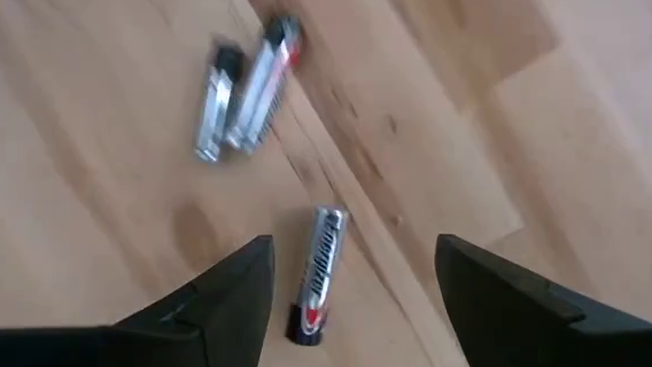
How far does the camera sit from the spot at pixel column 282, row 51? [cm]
The camera is 13.8 centimeters from the spot at pixel column 282, row 51.
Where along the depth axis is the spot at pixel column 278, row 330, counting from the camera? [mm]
Somewhere near 144 millimeters.
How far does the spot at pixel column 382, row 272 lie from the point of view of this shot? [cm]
Depth: 14.1 centimeters.
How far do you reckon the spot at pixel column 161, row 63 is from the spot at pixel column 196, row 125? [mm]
I get 28 millimeters.
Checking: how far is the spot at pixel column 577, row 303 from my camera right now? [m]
Maybe 0.066 meters.
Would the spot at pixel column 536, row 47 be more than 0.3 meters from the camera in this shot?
No
